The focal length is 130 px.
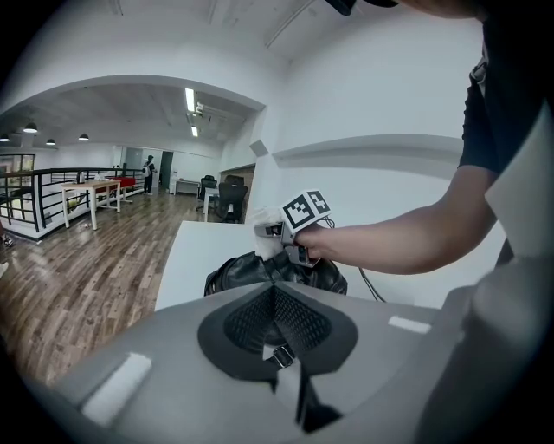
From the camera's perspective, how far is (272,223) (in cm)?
32.4

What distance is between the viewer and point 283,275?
13.35 inches

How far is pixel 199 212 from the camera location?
140.73 inches

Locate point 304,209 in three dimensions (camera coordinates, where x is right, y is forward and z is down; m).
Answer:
(0.063, 0.247, -0.020)

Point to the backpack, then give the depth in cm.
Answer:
(238, 270), 35.5 cm

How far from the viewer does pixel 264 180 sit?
1.629 metres

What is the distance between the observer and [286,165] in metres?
1.534

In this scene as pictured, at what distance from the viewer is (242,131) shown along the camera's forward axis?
321.0 centimetres

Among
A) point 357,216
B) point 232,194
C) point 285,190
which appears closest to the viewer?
point 357,216

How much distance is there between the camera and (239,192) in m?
2.274

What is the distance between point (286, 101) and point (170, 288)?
2.073 meters

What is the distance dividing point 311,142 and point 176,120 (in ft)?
21.386

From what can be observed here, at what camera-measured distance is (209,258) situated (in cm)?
44.3

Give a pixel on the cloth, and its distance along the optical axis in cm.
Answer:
[269, 248], 35.9 cm

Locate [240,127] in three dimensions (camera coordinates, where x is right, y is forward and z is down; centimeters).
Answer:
(-98.0, 351.4, -284.5)

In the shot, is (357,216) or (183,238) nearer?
(183,238)

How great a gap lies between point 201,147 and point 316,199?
638.8 cm

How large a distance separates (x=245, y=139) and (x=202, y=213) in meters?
2.343

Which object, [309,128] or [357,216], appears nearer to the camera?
[357,216]
